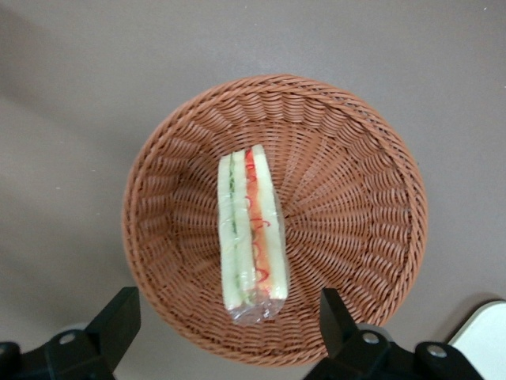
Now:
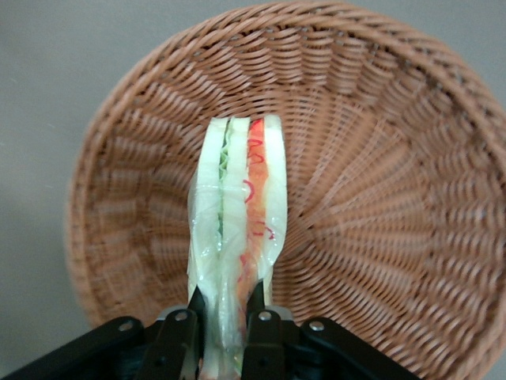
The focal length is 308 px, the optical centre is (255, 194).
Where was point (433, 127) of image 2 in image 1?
[356, 140]
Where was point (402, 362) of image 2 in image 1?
[361, 296]
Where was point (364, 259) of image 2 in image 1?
[326, 232]
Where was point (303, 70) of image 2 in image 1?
[265, 112]
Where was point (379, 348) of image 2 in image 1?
[347, 290]
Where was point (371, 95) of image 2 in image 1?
[314, 122]
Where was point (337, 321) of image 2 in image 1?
[315, 277]
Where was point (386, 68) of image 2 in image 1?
[318, 108]
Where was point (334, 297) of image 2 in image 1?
[310, 261]
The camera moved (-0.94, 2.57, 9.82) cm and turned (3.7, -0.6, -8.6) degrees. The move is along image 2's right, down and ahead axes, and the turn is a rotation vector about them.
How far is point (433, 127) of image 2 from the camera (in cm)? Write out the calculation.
Same point in image 1: (356, 140)
Lens distortion: small
With the camera's turn undone = (356, 140) rotated by (-3.7, 0.6, 8.6) degrees = (364, 176)
Disparity in x = 364 - 433 = -69 px
Pixels from centre = 364 - 255 = 109 px
Depth = (focal length × move right - pixels from centre × move ahead) / disparity = (308 × (-0.94) - 109 × 9.82) / (-69) = (-289.52 - 1070.38) / (-69) = -1359.9 / (-69) = 19.7 cm
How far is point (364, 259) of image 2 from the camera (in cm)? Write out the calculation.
Same point in image 1: (326, 232)
Lens distortion: small
With the camera's turn undone = (326, 232) rotated by (-3.7, 0.6, 8.6) degrees = (322, 263)
Disparity in x = 322 - 364 = -42 px
Pixels from centre = 322 - 255 = 67 px
Depth = (focal length × move right - pixels from centre × move ahead) / disparity = (308 × (-0.94) - 67 × 9.82) / (-42) = (-289.52 - 657.94) / (-42) = -947.46 / (-42) = 22.6 cm
